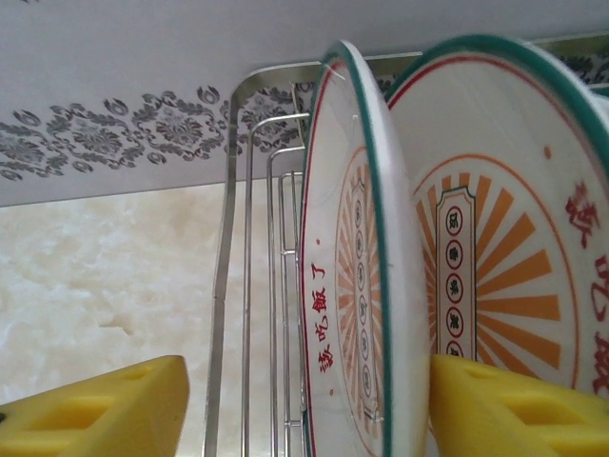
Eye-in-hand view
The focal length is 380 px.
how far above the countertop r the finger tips The tips are 0.173 metres up.
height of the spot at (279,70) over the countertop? Its height is 0.112 metres.
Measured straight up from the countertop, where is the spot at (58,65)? It's 0.133 metres up.
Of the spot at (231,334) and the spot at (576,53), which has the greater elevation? The spot at (576,53) is higher.
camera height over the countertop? It's 0.273 metres up.
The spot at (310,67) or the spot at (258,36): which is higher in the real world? The spot at (258,36) is higher.
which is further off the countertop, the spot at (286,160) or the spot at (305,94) The spot at (305,94) is higher.
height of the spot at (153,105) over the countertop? Its height is 0.095 metres.
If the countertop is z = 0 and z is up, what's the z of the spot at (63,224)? Its height is 0.000 metres.
